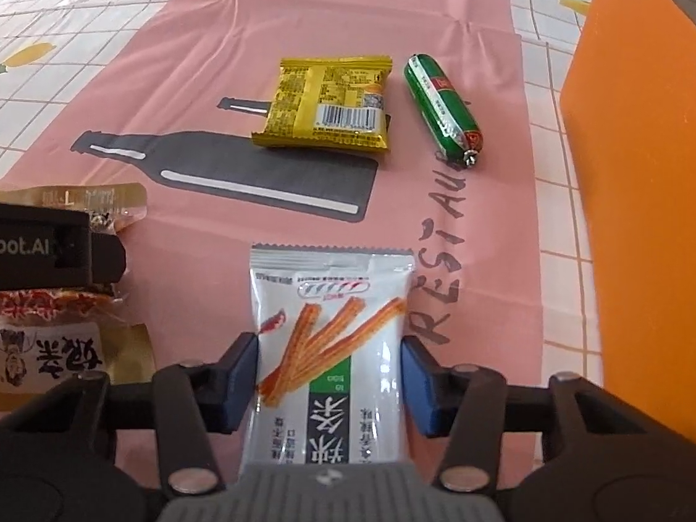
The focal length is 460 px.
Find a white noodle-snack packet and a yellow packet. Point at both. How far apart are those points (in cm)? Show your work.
White noodle-snack packet: at (328, 310), depth ≈ 14.3 cm
Yellow packet: at (328, 101), depth ≈ 24.0 cm
Gap in the image plane ≈ 9.6 cm
Depth gap = 24.0 - 14.3 = 9.7 cm
Total distance = sqrt(gap in the image plane^2 + depth gap^2) = sqrt(9.6^2 + 9.7^2) = 13.6 cm
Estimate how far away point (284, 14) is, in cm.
32.6
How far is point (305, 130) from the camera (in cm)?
22.7
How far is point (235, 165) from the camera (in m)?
0.227
